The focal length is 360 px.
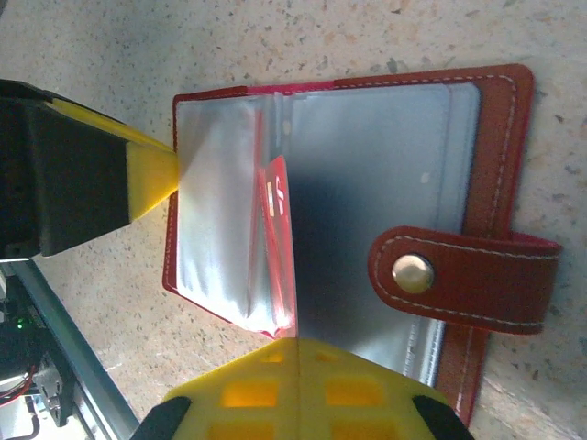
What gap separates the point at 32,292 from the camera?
40.3 cm

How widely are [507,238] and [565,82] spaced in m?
0.039

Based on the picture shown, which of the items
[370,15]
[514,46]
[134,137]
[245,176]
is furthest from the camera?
[134,137]

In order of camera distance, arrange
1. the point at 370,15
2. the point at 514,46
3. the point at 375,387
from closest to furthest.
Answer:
the point at 375,387 < the point at 514,46 < the point at 370,15

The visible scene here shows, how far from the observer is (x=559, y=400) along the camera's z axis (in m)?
0.091

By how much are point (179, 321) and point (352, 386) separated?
0.518ft

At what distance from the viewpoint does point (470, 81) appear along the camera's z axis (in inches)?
3.73

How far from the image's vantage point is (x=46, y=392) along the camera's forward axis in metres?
0.374

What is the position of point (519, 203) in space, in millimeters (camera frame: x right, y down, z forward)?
(59, -5, 93)

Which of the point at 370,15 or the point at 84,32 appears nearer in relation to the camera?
the point at 370,15

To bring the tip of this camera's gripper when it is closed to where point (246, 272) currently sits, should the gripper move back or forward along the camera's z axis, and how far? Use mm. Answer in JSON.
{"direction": "forward", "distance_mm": 55}

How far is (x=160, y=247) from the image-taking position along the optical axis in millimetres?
213

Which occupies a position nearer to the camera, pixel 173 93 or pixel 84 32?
pixel 173 93

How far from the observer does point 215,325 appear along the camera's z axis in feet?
0.605

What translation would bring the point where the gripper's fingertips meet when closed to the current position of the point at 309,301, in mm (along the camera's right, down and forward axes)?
(4, -6, 38)

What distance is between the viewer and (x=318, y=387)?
0.067m

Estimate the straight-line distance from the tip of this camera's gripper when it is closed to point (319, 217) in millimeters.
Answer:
50

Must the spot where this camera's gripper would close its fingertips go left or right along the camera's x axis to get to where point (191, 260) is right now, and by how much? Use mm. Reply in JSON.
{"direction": "left", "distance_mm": 51}

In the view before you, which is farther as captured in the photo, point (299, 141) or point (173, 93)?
point (173, 93)

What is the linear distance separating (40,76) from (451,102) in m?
0.372

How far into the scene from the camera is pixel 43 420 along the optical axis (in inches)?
16.17

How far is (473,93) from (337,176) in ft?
0.150

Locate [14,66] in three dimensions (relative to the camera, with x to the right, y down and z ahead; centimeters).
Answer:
(-29.6, -16.6, 37.6)

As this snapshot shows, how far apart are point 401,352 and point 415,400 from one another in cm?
5.0

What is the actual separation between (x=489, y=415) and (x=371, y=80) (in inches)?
4.16

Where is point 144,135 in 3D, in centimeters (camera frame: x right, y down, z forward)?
(-8.0, -4.7, 18.9)

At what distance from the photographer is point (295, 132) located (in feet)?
0.423
